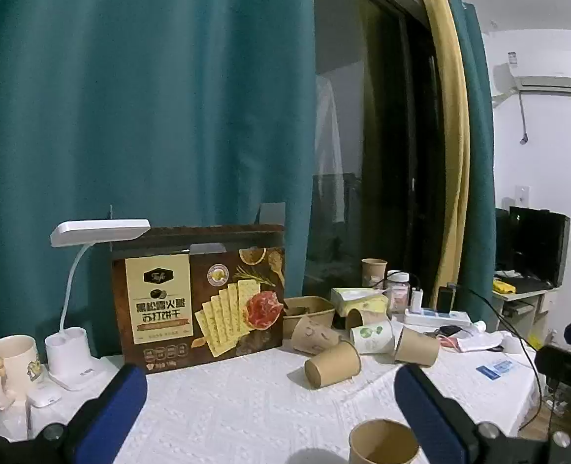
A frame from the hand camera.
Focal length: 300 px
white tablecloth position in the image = x=224, y=436
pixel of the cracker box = x=199, y=305
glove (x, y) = Not in view
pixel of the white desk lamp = x=76, y=337
